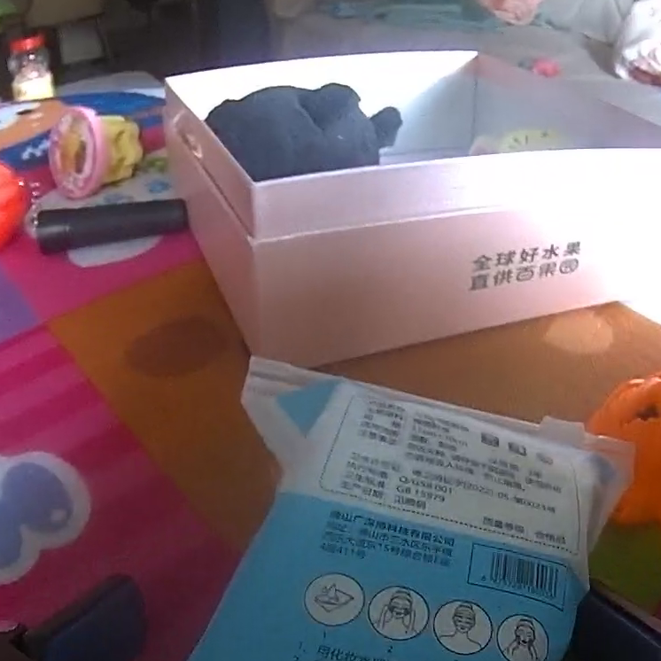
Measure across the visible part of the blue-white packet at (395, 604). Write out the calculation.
Actual size: about 5.6 cm
Edge pixels: (242, 561), (564, 653)
Apparent size = sqrt((564 - 242)^2 + (653 - 561)^2) = 335 px
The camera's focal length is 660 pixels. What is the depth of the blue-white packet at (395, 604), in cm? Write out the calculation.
Depth = focal length * actual size / apparent size = 660 * 5.6 / 335 = 11.0 cm
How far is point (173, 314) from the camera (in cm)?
25.2
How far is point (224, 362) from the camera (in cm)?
22.7
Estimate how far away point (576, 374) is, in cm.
22.4
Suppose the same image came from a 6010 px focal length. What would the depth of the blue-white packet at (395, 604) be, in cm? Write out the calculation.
Depth = focal length * actual size / apparent size = 6010 * 5.6 / 335 = 100.5 cm
